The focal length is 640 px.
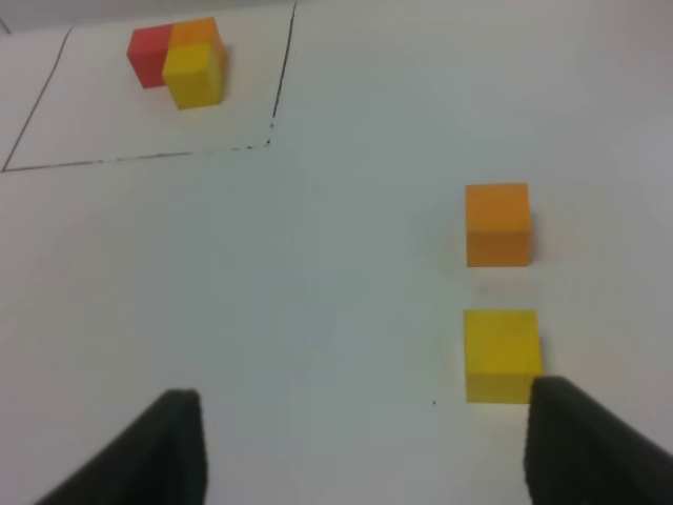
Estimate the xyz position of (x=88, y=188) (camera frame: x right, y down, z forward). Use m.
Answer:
(-0.212, -0.055, 0.547)

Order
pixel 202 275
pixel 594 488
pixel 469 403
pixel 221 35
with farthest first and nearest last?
pixel 221 35, pixel 202 275, pixel 469 403, pixel 594 488

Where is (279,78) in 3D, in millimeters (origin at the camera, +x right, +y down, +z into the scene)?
(-57, -166, 610)

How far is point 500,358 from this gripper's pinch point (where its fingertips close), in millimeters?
248

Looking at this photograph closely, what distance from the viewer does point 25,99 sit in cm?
64.5

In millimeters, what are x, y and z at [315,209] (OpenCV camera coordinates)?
(-18, -34, 495)

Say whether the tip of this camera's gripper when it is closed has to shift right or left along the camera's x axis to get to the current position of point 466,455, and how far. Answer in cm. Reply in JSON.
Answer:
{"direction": "right", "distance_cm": 6.9}

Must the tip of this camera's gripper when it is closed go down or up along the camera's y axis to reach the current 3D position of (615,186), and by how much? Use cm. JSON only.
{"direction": "up", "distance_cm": 7.8}

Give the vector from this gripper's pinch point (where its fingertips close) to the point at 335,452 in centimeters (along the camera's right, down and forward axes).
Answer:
(-0.4, 8.5, 25.1)

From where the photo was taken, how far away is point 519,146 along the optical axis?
0.507 m

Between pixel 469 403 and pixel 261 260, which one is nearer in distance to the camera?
pixel 469 403

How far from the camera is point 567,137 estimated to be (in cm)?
50.6

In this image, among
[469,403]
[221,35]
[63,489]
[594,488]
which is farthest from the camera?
[221,35]

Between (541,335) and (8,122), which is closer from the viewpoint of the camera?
(541,335)

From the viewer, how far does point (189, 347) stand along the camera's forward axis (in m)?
0.431

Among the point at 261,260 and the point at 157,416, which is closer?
the point at 157,416

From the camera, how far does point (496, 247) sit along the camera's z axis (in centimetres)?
42.0

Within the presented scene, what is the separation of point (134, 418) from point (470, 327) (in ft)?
0.930

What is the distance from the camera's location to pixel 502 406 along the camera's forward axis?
0.375 meters

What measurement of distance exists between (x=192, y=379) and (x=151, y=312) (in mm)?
67

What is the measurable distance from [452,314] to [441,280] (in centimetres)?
2.8

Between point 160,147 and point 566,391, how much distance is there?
1.664 feet

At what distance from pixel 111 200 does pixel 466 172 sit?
290 mm

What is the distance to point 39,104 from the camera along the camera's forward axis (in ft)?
2.088

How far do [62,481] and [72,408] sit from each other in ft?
1.184

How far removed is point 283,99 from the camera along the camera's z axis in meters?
0.589

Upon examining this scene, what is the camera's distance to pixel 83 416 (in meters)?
0.410
